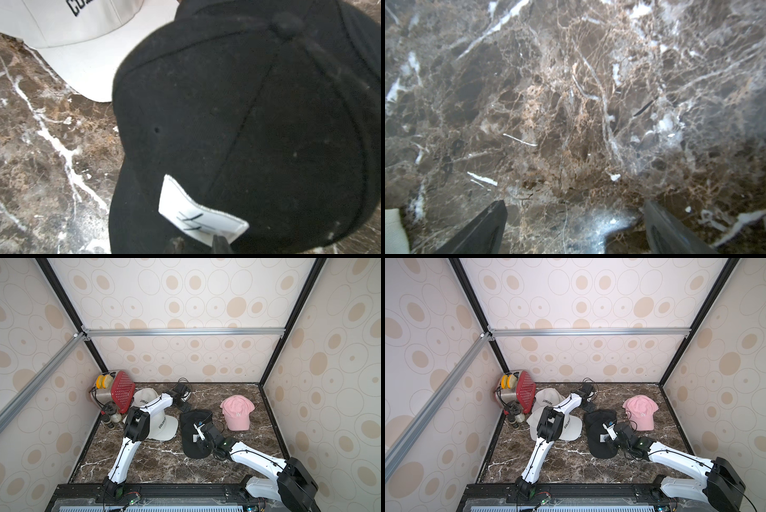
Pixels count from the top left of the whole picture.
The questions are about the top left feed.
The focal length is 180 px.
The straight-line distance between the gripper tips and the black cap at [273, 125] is 7.0 cm.
